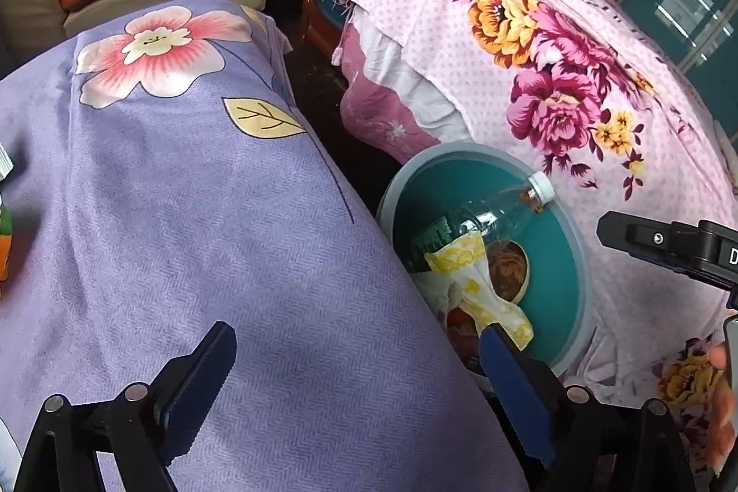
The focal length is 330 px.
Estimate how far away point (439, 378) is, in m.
0.149
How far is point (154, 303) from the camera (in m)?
0.131
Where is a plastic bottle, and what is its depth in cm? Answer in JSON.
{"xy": [503, 214], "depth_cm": 31.0}
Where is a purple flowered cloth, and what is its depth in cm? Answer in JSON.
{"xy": [172, 193], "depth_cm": 15.2}
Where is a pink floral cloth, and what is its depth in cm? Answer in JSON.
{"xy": [550, 79], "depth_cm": 28.4}
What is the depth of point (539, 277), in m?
0.339
